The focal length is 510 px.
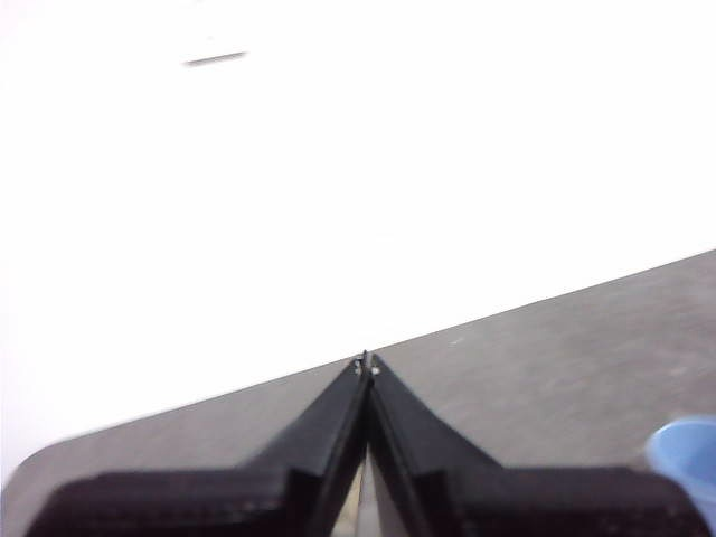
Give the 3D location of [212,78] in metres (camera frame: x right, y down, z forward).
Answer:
(-0.207, -0.255, 0.681)

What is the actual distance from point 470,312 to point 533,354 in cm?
14.6

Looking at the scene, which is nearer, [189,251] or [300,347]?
[189,251]

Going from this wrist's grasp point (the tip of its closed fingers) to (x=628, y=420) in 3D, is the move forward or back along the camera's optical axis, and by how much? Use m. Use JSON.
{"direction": "forward", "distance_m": 0.418}

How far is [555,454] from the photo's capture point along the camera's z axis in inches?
20.71

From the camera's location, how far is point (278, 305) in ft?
2.489

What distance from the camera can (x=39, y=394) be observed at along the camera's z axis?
2.304 feet

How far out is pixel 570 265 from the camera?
2.837 ft

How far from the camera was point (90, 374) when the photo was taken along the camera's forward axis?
0.713 meters

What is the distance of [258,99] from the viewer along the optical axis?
70.0 centimetres

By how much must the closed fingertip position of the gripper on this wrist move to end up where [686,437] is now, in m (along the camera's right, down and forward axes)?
(0.244, 0.102, 0.256)

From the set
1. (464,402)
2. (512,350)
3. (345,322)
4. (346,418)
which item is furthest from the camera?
(345,322)

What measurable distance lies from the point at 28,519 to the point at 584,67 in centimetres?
96.7

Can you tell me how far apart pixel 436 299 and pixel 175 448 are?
1.428 ft

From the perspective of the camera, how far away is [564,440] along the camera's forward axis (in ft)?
1.782

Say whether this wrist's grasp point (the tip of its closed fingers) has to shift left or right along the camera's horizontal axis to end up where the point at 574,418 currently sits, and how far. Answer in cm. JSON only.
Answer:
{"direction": "right", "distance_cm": 23.2}

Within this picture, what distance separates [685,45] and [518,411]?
66.4cm

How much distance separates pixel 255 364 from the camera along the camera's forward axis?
30.31 inches

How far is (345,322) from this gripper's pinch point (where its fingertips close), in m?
0.661

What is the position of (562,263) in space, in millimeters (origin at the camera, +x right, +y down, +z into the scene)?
(329, -10, 859)

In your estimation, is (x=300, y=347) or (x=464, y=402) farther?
(x=300, y=347)

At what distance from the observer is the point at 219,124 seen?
0.696 metres

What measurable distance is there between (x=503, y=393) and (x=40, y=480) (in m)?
0.603

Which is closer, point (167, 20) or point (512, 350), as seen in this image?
point (167, 20)

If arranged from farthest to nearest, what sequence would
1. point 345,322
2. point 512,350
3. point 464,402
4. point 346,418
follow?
point 345,322 > point 512,350 > point 464,402 > point 346,418

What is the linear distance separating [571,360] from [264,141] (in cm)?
51.4

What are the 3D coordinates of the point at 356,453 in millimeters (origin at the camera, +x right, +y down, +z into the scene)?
(-2, 39, 107)
